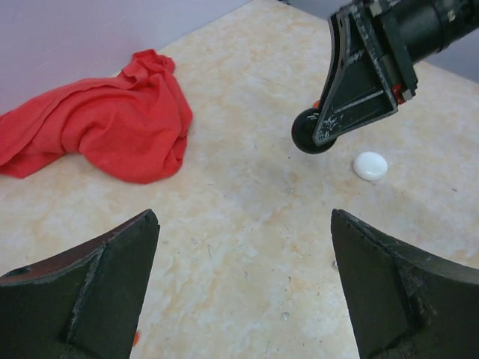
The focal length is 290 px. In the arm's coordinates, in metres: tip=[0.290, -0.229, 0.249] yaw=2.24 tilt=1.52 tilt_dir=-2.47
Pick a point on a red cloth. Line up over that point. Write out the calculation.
Red cloth: at (127, 121)
Where the gripper would land: (253, 319)
Gap right in the image ≈ -0.175 m
Gap up in the image ≈ 0.240 m
Image right, in the arm's axes = (cos(yaw), sin(yaw)) = (cos(2.24), sin(2.24)) = (-0.620, 0.784)
Image up, in the arm's axes = (-sin(yaw), cos(yaw)) = (-0.784, -0.620)
Move = gap right · image right + gap up · image up = -0.175 · (-0.620, 0.784) + 0.240 · (-0.784, -0.620) = (-0.080, -0.286) m
Goal = tip + move = (0.290, -0.229) + (-0.080, -0.286) = (0.210, -0.515) m
Length of the move = √((-0.080)² + (-0.286)²) = 0.297 m
Lined up to begin with (within 0.02 m)? 0.297 ≥ 0.02, so no
